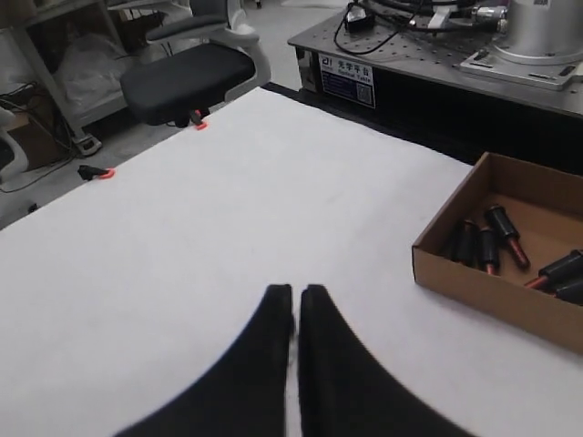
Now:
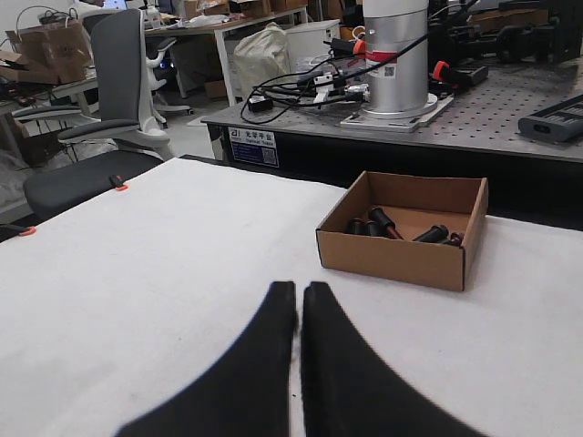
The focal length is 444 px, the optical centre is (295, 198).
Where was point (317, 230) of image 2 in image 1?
[414, 248]
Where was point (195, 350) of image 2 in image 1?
hidden
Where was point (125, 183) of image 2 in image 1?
[203, 119]
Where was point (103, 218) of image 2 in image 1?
[179, 165]
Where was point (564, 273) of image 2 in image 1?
out of view
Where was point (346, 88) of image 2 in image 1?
[475, 10]
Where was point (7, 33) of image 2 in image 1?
out of view
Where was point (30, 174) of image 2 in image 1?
[128, 64]
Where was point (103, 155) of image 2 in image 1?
[195, 49]
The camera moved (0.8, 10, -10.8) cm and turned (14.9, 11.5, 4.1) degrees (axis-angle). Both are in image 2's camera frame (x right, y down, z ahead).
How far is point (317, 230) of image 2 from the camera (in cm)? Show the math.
In image 1: (414, 248)
Lens distortion: small
Corrected for the turn = (414, 248) rotated by (-14.9, -11.5, -4.1) degrees = (334, 362)
Parallax in y = 362 - 230 = 132 px
Pixels from centre = 362 - 198 = 164 px
Depth = (focal length * move down - pixels from centre * move ahead) / parallax = (444 * 10 - 164 * (-10.8)) / 132 = (4440 - (-1771.2)) / 132 = 6211.2 / 132 = 47.1 cm
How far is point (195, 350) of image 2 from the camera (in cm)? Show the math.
In image 1: hidden, so can't triangulate
Depth ≈ 41.2 cm
